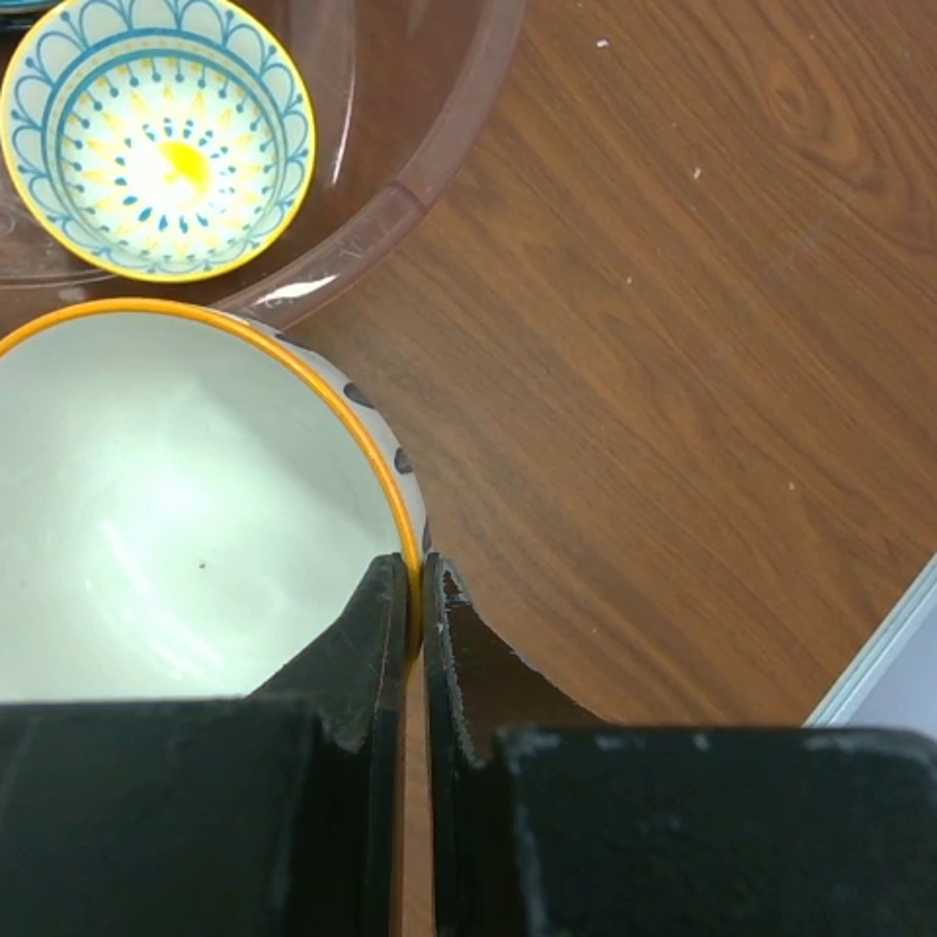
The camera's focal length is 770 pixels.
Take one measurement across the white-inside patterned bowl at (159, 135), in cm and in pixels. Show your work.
Real size ≈ 12.0 cm
Edges: (2, 140), (313, 140)
Size in pixels = 313 - 2 = 311 px
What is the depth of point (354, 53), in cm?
37.3
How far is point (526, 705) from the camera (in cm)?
3.4
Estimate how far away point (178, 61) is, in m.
0.33
